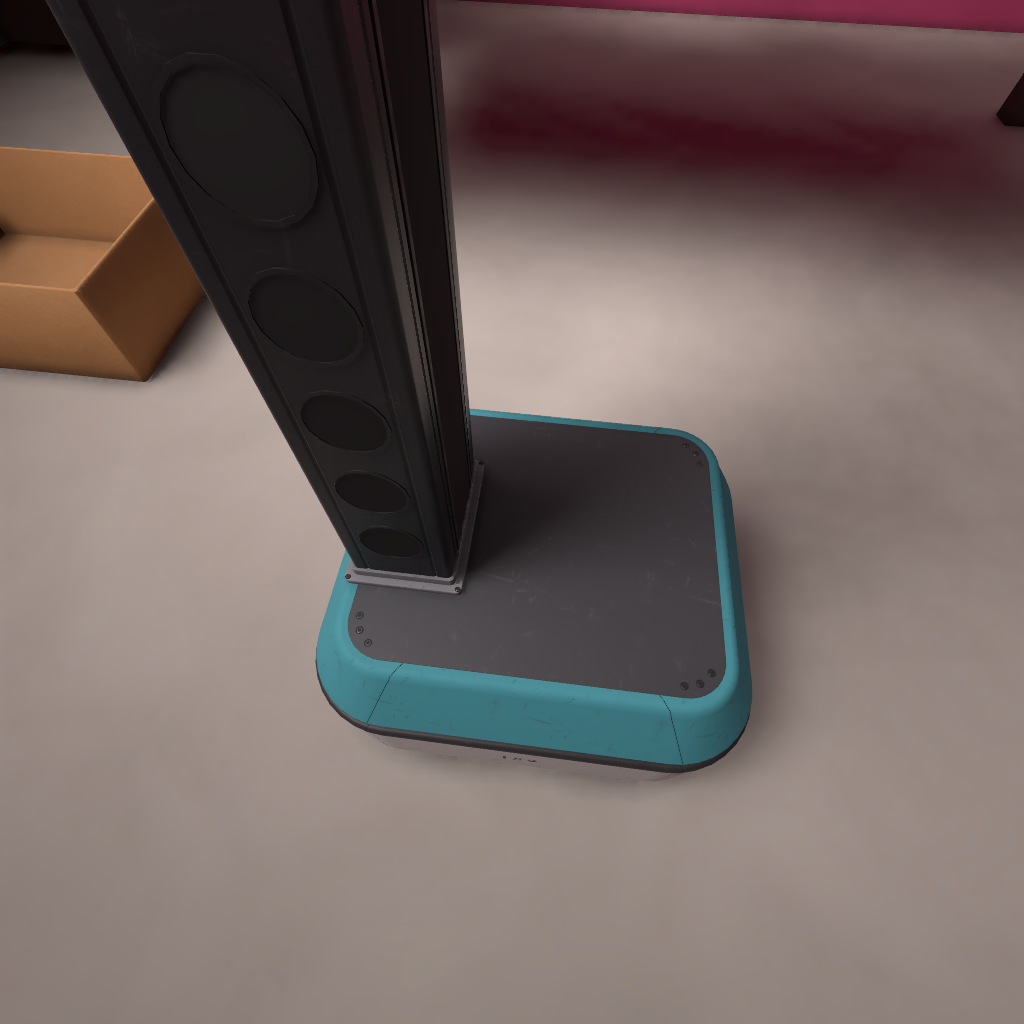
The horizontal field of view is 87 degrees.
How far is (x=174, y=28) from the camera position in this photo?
0.194 metres

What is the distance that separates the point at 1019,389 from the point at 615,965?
1340 mm

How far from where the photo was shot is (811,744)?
77.1cm

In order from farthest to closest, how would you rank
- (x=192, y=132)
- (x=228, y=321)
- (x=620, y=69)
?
(x=620, y=69), (x=228, y=321), (x=192, y=132)

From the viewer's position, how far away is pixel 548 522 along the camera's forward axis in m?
0.644

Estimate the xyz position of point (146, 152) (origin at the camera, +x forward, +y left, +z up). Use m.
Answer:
(0.233, 0.158, 0.156)

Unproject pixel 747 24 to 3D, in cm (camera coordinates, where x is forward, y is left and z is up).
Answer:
(219.4, -96.0, 198.6)

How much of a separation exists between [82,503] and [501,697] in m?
0.892

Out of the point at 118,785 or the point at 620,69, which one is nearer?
the point at 118,785

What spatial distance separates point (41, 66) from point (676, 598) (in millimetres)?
2829

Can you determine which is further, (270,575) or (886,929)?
(270,575)

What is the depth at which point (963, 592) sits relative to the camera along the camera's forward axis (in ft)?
2.940

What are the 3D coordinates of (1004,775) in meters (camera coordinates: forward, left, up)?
(0.752, -0.688, -0.368)

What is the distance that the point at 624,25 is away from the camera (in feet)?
7.132

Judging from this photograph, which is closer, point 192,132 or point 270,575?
point 192,132

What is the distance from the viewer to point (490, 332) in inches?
47.84

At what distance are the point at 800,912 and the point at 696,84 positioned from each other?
2367 millimetres

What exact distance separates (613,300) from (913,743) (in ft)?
3.384

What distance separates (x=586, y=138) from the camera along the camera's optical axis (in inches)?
66.35

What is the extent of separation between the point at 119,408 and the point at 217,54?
44.08 inches

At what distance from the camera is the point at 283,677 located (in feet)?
2.663

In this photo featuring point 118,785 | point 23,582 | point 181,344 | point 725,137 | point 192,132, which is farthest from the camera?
point 725,137

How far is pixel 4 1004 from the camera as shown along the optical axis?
24.27 inches
